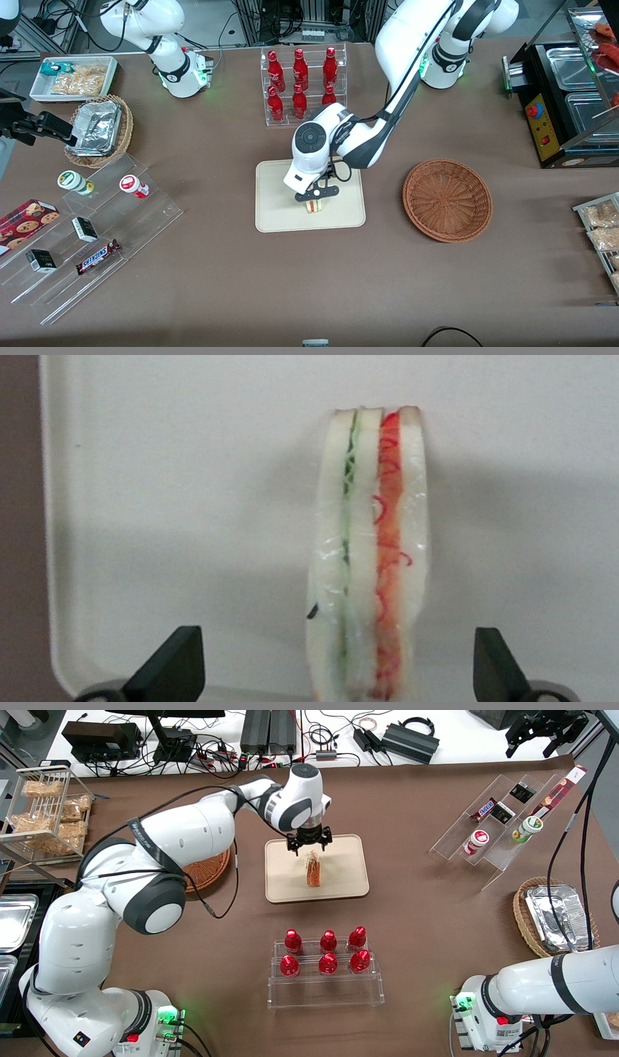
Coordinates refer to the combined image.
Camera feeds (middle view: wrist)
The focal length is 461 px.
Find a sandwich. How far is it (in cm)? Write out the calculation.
Pixel: (369, 575)
Edges: (307, 578), (426, 584)
Size in pixels = sqrt((426 - 307)^2 + (584 - 578)^2) = 119 px
Real size: about 5.4 cm
Depth = focal length * real size / size in pixels = 461 * 5.4 / 119 = 20.9 cm
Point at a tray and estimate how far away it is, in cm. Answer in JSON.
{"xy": [172, 432], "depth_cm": 25.0}
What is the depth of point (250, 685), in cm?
28.8
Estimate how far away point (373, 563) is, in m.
0.200
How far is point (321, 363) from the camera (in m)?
0.243
